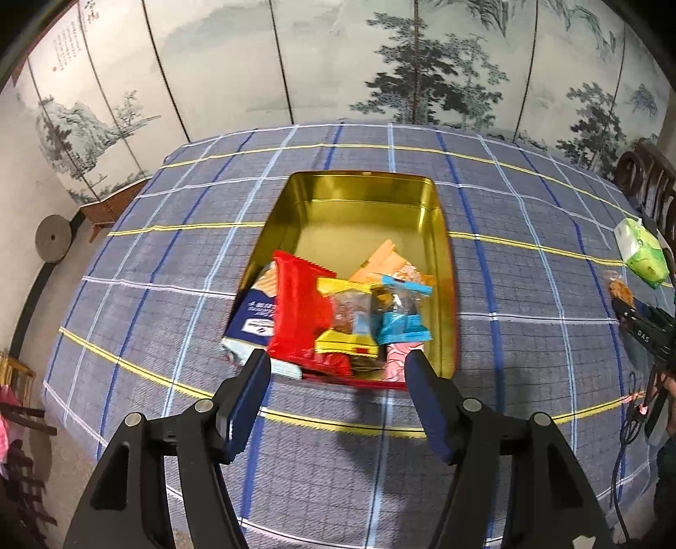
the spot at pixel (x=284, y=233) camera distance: 29.2 cm
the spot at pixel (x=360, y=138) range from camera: 44.1 cm
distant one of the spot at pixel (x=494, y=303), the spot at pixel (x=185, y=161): the spot at pixel (x=185, y=161)
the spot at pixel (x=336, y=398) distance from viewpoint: 20.0 cm
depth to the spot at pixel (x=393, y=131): 45.2 cm
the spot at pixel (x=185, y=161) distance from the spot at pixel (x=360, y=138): 39.9 cm
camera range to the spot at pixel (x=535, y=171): 37.3 cm
